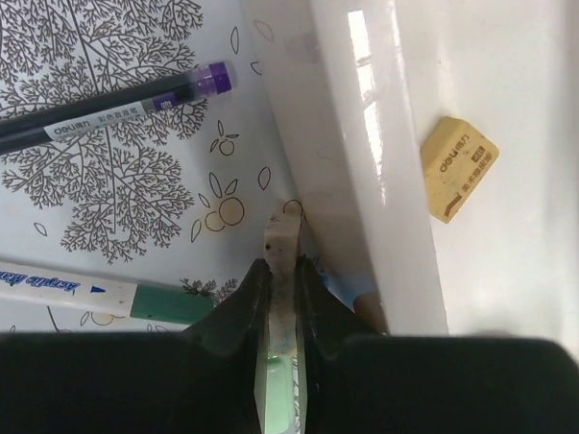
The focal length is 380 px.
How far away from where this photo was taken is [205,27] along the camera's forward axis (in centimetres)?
12.0

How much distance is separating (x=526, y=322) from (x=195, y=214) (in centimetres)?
17.3

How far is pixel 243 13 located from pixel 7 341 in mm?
117

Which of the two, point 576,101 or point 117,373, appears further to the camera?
point 576,101

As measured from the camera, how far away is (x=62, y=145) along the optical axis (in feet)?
0.41

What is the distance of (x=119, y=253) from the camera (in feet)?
0.46

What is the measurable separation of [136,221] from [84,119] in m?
0.04

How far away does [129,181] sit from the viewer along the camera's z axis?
0.435 ft

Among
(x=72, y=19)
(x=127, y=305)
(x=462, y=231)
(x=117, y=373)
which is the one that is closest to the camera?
(x=117, y=373)

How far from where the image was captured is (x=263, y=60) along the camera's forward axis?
0.407 ft

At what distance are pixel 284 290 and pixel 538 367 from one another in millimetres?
108

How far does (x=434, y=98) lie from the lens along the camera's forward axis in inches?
5.46

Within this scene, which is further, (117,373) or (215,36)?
(215,36)

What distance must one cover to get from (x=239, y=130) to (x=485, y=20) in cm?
9.6

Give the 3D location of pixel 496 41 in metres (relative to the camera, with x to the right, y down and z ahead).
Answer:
(0.075, -0.064, 0.136)

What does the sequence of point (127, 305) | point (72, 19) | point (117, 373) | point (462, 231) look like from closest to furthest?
1. point (117, 373)
2. point (72, 19)
3. point (127, 305)
4. point (462, 231)

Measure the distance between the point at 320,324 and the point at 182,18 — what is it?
101 mm

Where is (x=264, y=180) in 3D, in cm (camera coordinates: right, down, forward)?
(-0.9, -1.4, 14.3)

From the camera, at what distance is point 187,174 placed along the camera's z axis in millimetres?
136

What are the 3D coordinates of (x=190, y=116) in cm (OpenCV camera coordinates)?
(-3.4, -3.4, 12.9)

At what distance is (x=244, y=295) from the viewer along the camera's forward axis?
102mm

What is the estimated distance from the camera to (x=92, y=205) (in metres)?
0.13

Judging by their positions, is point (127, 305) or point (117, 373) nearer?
point (117, 373)
